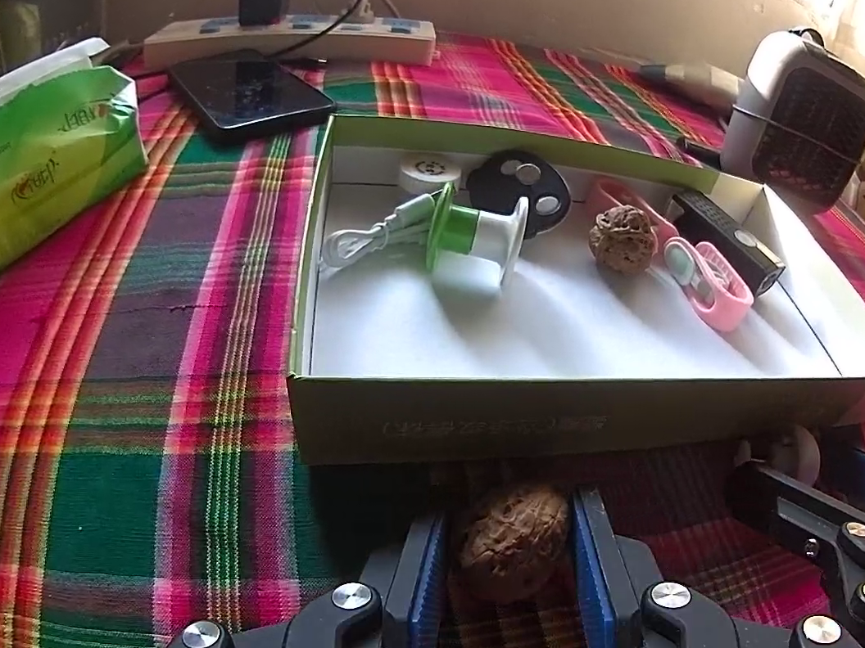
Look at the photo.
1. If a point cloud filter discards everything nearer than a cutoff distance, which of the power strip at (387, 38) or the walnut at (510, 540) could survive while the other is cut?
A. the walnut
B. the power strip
B
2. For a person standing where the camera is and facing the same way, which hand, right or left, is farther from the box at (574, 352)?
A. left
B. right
A
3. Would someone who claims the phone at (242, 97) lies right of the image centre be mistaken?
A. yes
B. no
A
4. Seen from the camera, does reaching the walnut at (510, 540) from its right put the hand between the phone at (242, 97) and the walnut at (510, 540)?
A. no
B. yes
A
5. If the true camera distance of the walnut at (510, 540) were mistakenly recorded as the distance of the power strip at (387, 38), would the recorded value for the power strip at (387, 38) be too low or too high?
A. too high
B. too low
B
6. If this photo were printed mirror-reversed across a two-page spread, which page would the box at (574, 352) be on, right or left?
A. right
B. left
B
